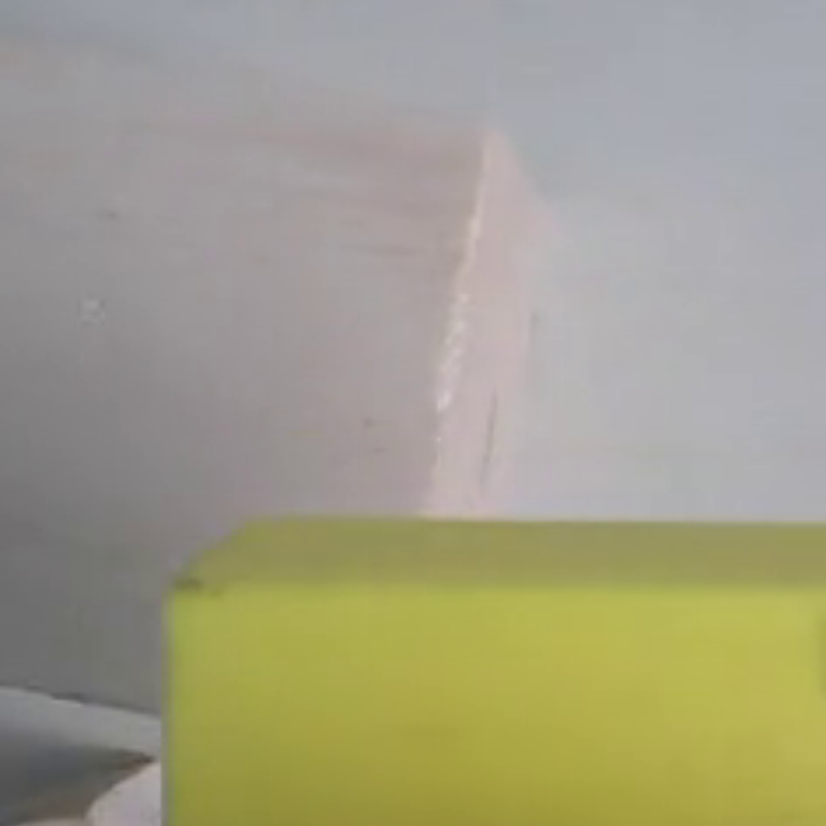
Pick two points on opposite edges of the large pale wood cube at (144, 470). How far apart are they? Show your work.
Physical span ≈ 7.7 cm
Opposite edges: (113, 702), (198, 71)
Span in the image = √((198 - 113)² + (702 - 71)²) = 637 px
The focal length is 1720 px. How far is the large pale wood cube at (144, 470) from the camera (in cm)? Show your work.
Distance from the camera = focal length × physical span / span in the image = 1720 × 7.7 / 637 = 20.8 cm
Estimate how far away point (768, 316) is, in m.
0.283
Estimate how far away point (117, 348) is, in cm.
20.8
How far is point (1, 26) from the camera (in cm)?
28.7
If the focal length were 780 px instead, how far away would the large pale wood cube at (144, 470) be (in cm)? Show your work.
Distance from the camera = focal length × physical span / span in the image = 780 × 7.7 / 637 = 9.4 cm
